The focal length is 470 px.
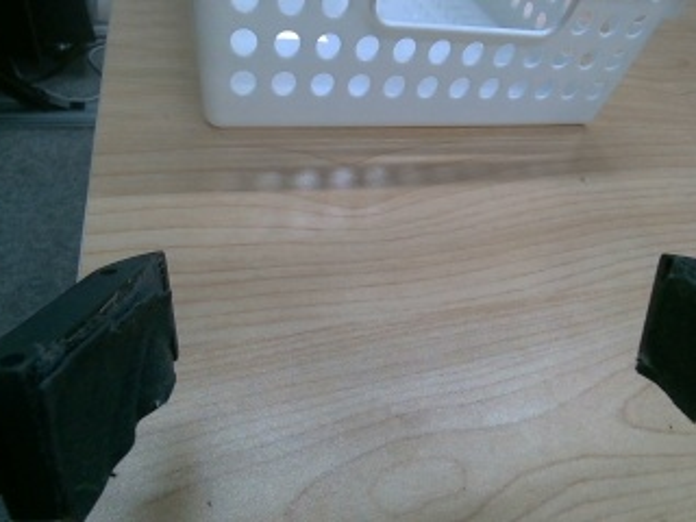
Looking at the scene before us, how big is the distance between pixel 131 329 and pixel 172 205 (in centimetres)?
9.8

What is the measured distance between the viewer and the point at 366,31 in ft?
0.56

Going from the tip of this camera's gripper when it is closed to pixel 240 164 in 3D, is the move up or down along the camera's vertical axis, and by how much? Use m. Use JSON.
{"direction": "up", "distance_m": 0.039}

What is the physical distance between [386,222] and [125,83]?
0.13 meters

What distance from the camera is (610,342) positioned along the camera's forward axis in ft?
0.51

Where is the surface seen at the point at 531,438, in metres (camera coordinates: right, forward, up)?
(0.051, 0.129, -0.049)

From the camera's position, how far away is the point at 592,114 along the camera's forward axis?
23.7cm

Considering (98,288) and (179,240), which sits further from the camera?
(179,240)

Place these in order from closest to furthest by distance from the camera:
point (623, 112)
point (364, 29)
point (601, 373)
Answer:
1. point (601, 373)
2. point (364, 29)
3. point (623, 112)

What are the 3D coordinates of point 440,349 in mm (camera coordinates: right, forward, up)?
(28, 143, -27)

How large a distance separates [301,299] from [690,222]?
179 millimetres

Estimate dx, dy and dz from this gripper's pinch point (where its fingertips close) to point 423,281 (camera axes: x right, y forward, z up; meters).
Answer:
(0.013, 0.048, -0.005)

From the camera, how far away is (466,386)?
136mm

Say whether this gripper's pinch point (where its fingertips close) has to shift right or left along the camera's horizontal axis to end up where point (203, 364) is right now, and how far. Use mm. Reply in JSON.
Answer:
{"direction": "left", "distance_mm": 51}

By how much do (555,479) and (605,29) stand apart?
7.10 inches

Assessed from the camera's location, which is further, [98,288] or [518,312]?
[518,312]

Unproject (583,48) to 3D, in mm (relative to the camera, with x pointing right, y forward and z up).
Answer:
(102, 201, 92)

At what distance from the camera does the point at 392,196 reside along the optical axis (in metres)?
0.18

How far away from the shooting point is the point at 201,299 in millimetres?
141

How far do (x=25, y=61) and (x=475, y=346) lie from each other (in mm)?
1804

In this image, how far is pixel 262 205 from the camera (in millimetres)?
169

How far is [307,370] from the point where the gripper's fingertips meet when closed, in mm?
42

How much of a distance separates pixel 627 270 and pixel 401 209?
9.1 centimetres

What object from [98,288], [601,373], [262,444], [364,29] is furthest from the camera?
[364,29]

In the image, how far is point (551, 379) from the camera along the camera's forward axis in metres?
0.14

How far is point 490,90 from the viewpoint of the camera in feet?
0.68

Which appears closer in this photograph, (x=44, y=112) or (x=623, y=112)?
(x=623, y=112)
